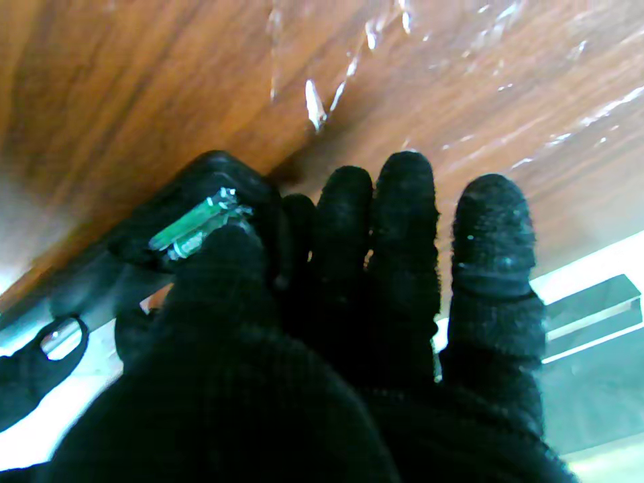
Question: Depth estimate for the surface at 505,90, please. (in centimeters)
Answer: 14.2

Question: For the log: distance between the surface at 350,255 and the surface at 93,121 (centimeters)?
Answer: 8.1

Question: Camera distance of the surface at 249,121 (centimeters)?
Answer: 11.3

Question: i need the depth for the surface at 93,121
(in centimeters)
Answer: 9.4

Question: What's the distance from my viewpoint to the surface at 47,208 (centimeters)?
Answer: 11.4

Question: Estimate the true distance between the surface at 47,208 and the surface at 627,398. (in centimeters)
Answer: 50.7

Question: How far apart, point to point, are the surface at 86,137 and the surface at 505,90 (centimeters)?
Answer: 14.3

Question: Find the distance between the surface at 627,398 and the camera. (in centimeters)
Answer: 39.0

